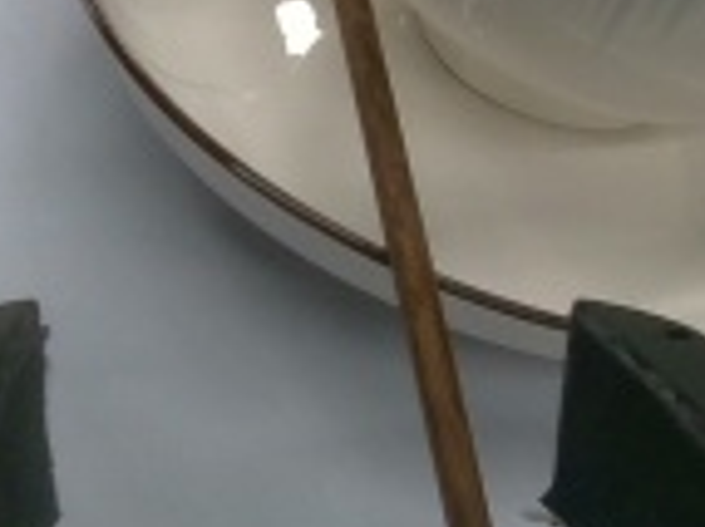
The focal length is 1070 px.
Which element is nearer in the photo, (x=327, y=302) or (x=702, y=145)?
(x=327, y=302)

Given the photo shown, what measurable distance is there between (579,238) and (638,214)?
0.016 meters

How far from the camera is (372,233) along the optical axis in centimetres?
18.3

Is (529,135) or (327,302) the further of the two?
(529,135)

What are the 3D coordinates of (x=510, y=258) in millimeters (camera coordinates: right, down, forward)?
(27, -1, 194)

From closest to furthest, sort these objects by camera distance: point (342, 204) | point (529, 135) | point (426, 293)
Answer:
point (426, 293)
point (342, 204)
point (529, 135)

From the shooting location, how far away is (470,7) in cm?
18.1

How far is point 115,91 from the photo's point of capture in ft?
0.667

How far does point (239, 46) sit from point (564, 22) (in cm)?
6.7

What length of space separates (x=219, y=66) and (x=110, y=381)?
0.072 meters

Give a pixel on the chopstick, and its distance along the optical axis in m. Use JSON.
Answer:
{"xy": [391, 189], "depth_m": 0.150}

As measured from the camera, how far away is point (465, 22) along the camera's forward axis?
185mm

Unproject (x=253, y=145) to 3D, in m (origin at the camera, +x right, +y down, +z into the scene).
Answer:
(-0.018, -0.021, 0.193)

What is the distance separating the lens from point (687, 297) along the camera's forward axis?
19.8 cm

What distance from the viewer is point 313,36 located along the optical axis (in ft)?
0.716

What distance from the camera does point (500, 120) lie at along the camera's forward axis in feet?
0.704

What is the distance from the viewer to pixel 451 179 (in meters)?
0.201

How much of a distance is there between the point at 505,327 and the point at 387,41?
86mm
